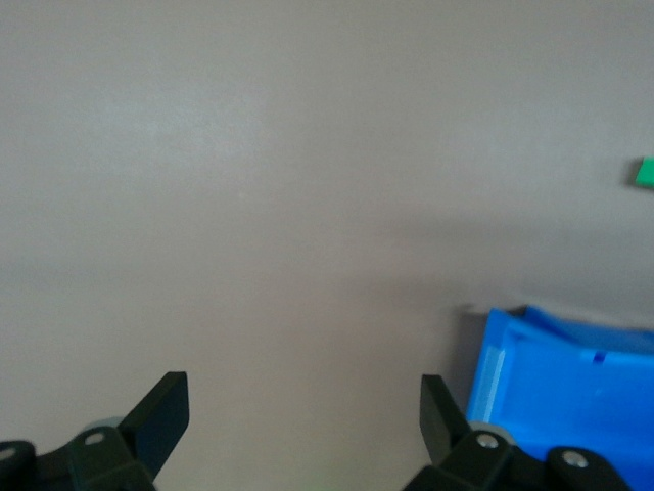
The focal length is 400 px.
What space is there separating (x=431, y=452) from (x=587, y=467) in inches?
2.04

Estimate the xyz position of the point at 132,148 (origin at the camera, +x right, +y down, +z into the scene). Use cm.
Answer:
(-26.9, -13.7, 53.4)

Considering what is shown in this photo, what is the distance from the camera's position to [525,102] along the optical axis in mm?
534

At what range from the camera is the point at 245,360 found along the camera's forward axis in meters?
0.585

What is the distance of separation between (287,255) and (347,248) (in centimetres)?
8.5

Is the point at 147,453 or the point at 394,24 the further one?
the point at 394,24

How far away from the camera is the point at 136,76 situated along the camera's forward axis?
0.519 meters

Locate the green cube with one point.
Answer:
(644, 172)

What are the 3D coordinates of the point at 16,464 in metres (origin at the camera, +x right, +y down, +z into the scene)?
(-0.075, 0.051, 0.094)

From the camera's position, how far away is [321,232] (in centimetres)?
55.4

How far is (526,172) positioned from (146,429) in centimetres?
56.2

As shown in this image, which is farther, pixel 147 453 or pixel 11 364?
pixel 11 364

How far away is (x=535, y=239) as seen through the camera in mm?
559

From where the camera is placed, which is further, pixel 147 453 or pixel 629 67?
pixel 629 67

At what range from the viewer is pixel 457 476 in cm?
8.8

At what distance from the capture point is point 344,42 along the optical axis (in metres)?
0.522

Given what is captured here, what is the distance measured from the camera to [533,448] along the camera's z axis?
2.026 feet

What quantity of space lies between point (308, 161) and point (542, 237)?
0.347 m
